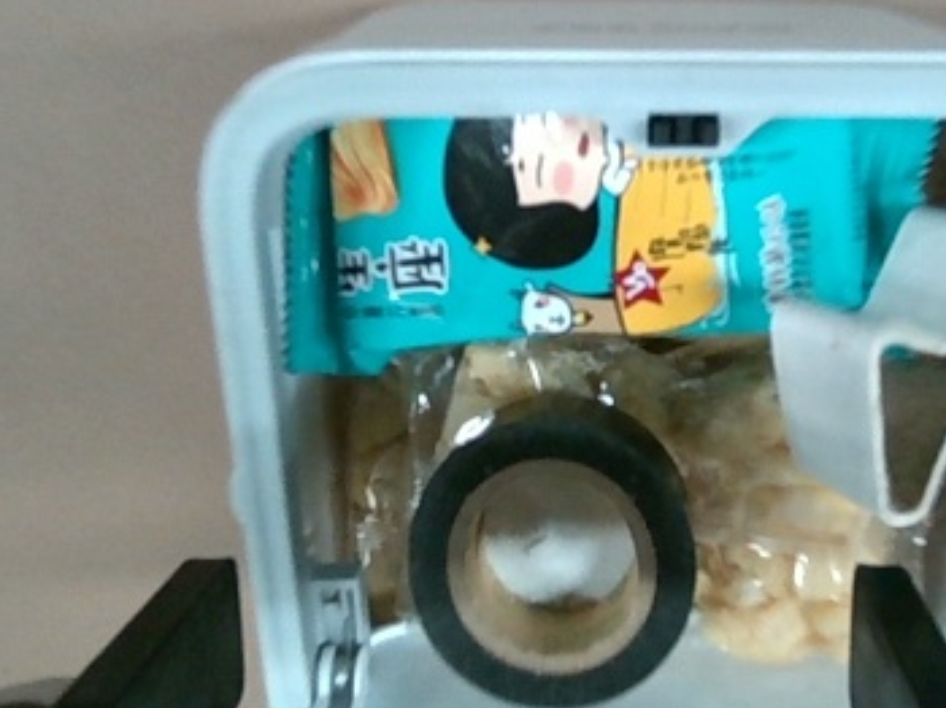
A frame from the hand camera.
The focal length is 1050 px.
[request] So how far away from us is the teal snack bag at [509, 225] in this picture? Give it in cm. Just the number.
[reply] 17.7
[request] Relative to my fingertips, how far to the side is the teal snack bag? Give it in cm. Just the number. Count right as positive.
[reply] -0.7
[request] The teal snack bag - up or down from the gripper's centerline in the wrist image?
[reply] up
